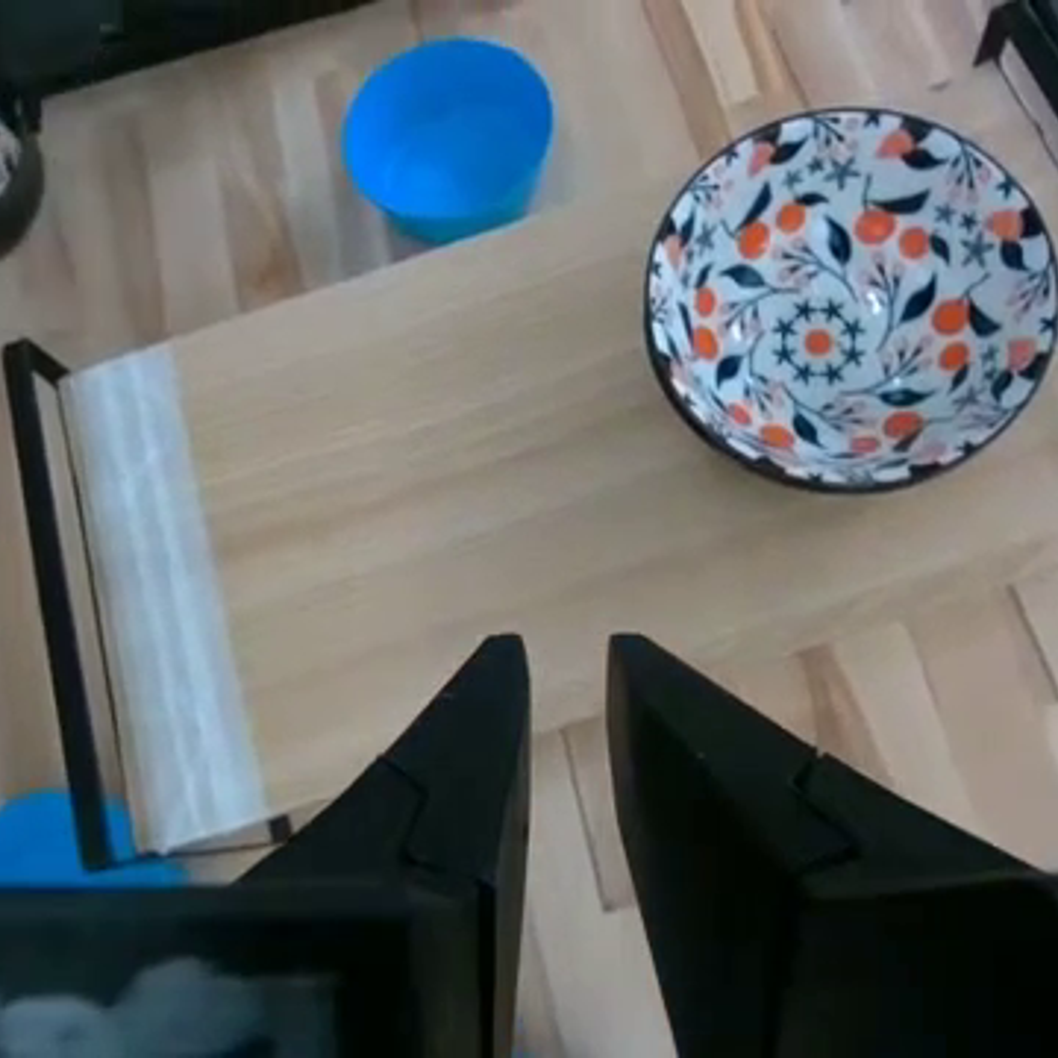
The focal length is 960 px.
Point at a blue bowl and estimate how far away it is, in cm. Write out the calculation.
Pixel: (451, 113)
Opposite edges: (351, 172), (552, 105)
Size in the image = √((552 − 351)² + (172 − 105)²) = 212 px
Actual size ≈ 11.9 cm
Depth = focal length × actual size ÷ size in the image = 960 × 11.9 ÷ 212 = 53.9 cm
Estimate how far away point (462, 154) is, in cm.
56.6
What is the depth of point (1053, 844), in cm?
43.1
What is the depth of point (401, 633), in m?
0.349
